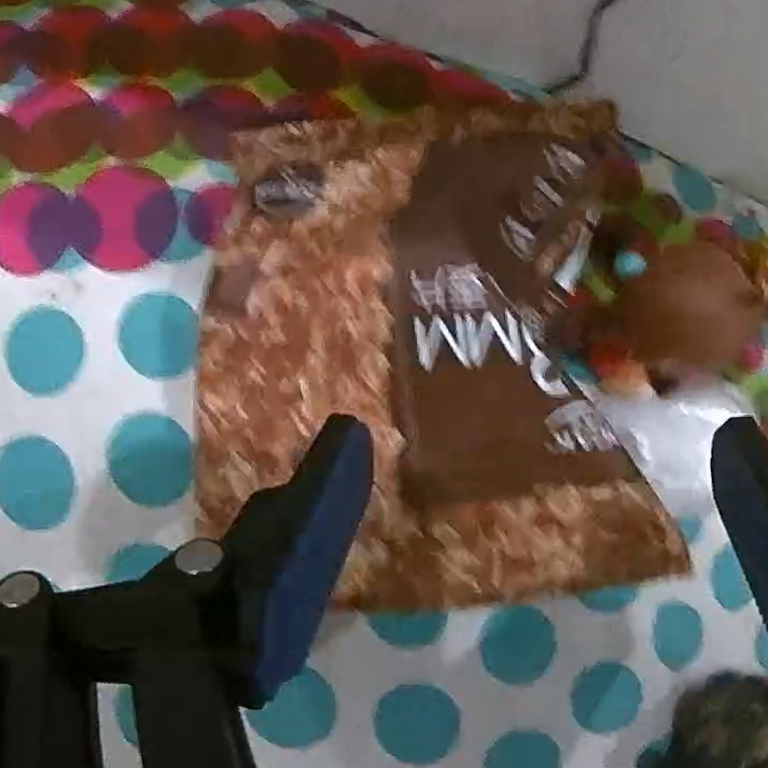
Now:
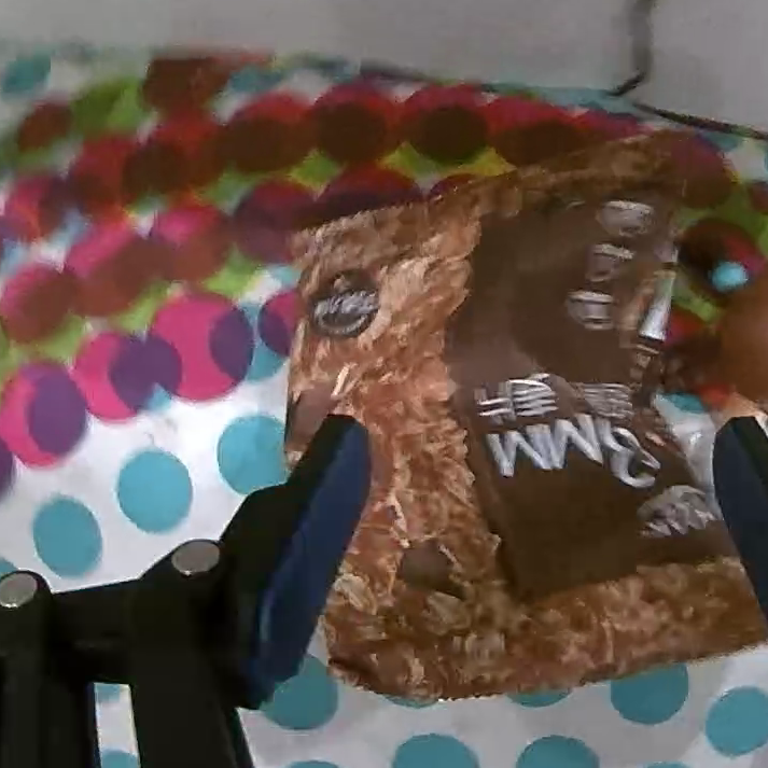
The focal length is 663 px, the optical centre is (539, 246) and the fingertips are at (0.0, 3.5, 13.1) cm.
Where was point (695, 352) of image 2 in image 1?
[595, 315]
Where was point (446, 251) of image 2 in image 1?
[390, 163]
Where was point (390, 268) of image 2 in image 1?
[337, 163]
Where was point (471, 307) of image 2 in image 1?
[409, 213]
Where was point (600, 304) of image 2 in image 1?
[525, 238]
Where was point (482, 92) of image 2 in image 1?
[430, 59]
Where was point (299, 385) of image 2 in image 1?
[228, 255]
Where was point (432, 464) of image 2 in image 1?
[349, 345]
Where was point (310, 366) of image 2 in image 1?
[242, 238]
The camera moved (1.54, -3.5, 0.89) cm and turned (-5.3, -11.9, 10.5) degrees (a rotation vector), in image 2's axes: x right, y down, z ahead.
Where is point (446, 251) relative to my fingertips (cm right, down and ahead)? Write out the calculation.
Match in image 1: (390, 163)
Lens distortion: small
Without the rotation = (390, 163) rotated by (5.3, 11.9, -10.5) degrees = (510, 119)
Parallax in y = 119 − 251 = -132 px
Pixels from centre = 119 − 246 = -127 px
Depth = (focal length × move down − pixels from centre × move ahead) ÷ parallax = (663 × (-3.5) − (-127) × 0.89) ÷ (-132) = (-2320.5 − (-113.03)) ÷ (-132) = -2207.47 ÷ (-132) = 16.7 cm
Right of the camera = (x − centre x) × depth ÷ focal length = (446 − 539) × 16.7 ÷ 663 = -2.3 cm
Down from the camera = (y − centre y) × depth ÷ focal length = (251 − 246) × 16.7 ÷ 663 = 0.1 cm
Offset = (right, down, depth) − fingertips = (-2.3, 0.1, 16.7) − (0.0, 3.5, 13.1) = (-2.3, -3.4, 3.6) cm
Between the fingers? no
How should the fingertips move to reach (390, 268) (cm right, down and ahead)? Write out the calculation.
Match in image 1: (337, 163)
Lens distortion: small
Without the rotation = (337, 163) rotated by (5.3, 11.9, -10.5) degrees = (461, 130)
Parallax in y = 130 − 268 = -138 px
Pixels from centre = 130 − 246 = -116 px
Depth = (focal length × move down − pixels from centre × move ahead) ÷ parallax = (663 × (-3.5) − (-116) × 0.89) ÷ (-138) = (-2320.5 − (-103.24)) ÷ (-138) = -2217.26 ÷ (-138) = 16.1 cm
Right of the camera = (x − centre x) × depth ÷ focal length = (390 − 539) × 16.1 ÷ 663 = -3.6 cm
Down from the camera = (y − centre y) × depth ÷ focal length = (268 − 246) × 16.1 ÷ 663 = 0.5 cm
Offset = (right, down, depth) − fingertips = (-3.6, 0.5, 16.1) − (0.0, 3.5, 13.1) = (-3.6, -3.0, 3.0) cm
Between the fingers? no
